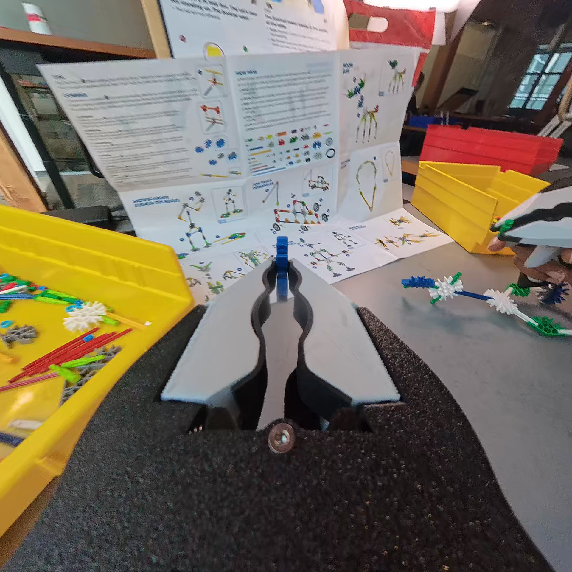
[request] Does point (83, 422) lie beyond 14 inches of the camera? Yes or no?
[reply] No
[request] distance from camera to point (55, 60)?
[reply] 41.6 inches
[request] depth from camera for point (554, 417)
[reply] 8.5 inches
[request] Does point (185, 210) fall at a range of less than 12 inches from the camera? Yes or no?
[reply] No
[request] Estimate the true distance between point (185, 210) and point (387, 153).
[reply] 17.0 inches
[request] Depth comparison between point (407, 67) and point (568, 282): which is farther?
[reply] Point (407, 67)
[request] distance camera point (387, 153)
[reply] 20.3 inches
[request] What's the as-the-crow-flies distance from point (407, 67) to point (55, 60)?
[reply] 59.2 inches
